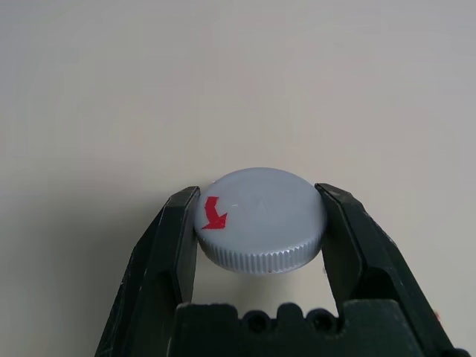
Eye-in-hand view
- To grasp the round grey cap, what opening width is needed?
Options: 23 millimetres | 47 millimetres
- 47 millimetres
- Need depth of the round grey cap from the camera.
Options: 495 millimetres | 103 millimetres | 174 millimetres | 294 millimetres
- 103 millimetres
